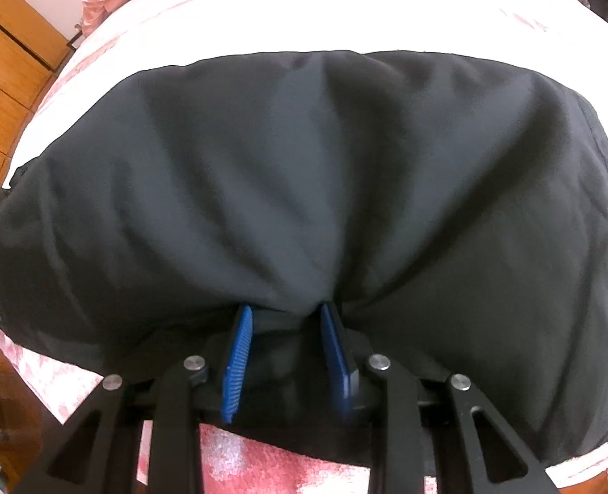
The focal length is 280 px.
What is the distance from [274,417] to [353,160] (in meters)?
0.108

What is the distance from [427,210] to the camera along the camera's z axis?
0.101 m

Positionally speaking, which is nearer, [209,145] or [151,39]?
[209,145]

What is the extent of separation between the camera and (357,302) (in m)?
0.111

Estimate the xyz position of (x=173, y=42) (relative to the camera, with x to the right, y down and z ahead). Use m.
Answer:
(-0.154, -0.251, 0.236)

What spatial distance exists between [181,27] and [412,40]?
0.292m

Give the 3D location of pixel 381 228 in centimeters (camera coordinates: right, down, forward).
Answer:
(3.0, -0.7, 10.4)

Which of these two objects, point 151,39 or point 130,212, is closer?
point 130,212

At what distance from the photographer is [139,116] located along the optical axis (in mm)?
96

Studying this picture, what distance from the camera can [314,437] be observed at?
0.089m

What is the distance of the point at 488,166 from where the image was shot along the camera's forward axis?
3.80 inches

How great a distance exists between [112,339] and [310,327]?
3.94 inches

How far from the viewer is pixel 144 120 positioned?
0.318ft

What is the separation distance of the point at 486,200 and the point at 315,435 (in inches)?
4.59

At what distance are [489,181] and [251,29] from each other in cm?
24.2

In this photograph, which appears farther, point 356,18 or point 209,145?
point 356,18

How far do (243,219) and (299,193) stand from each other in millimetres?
23

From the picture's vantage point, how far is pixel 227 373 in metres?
0.073

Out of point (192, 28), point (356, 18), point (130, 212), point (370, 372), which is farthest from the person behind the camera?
point (192, 28)

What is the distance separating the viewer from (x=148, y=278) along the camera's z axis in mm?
102

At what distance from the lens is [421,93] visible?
92mm

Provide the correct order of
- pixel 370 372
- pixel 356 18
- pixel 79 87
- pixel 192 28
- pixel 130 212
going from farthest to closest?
pixel 79 87 → pixel 192 28 → pixel 356 18 → pixel 130 212 → pixel 370 372

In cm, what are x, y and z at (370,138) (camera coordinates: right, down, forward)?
(2.7, -4.3, 10.2)
